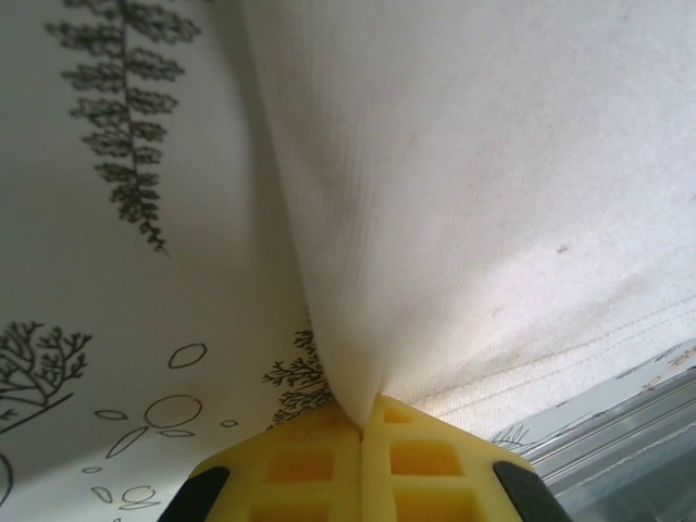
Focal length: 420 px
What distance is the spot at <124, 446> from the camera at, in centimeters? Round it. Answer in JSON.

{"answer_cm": 7}

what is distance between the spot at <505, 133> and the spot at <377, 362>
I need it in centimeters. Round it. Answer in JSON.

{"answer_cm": 5}

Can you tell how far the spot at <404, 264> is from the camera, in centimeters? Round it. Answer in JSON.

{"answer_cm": 7}

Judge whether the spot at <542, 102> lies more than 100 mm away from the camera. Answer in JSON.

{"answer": false}

